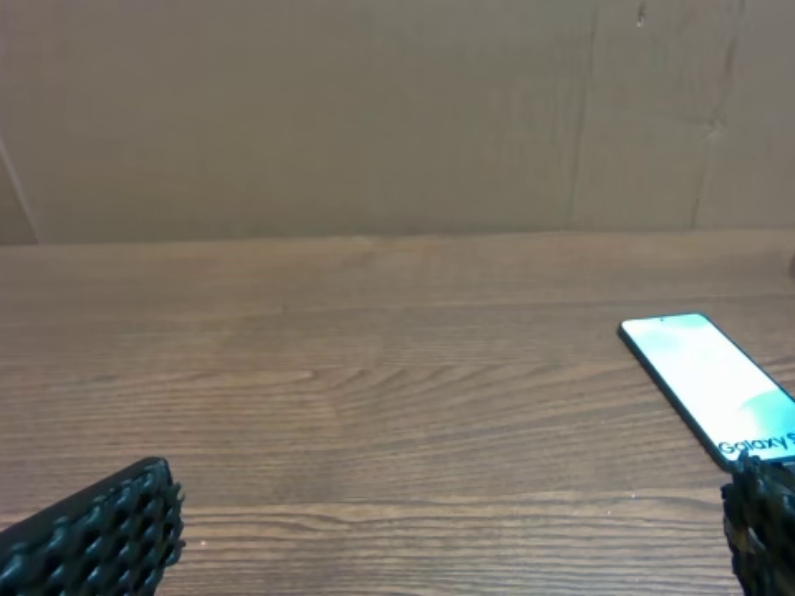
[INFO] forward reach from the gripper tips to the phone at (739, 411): 20.7 centimetres
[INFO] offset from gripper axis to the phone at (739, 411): 19.5 centimetres to the right, then 14.4 centimetres down
